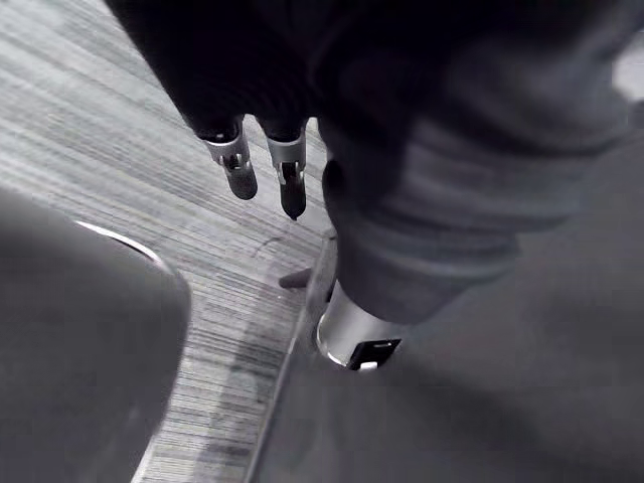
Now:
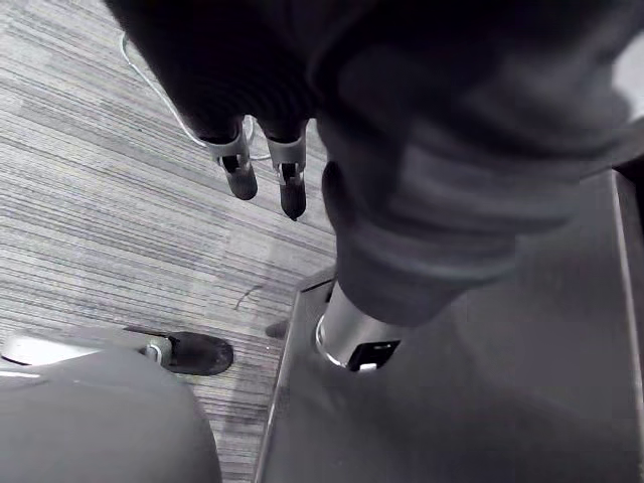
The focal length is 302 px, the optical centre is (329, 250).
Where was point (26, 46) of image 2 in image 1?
out of view
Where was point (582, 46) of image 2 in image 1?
on the gripper
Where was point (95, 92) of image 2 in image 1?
hidden
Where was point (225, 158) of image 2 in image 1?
on the gripper
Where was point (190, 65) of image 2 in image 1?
on the gripper
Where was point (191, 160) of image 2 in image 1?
hidden
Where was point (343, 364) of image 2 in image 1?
on the gripper
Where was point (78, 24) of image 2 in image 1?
out of view
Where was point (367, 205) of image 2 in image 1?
on the gripper
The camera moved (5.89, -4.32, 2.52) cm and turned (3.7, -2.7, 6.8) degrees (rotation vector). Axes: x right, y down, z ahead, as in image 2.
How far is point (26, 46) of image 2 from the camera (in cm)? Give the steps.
Same point in image 1: out of view, so can't triangulate
Depth ≈ 50.8 cm
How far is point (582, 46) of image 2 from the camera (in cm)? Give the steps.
Same point in image 1: it moves with the camera, so can't triangulate
Depth ≈ 3.7 cm
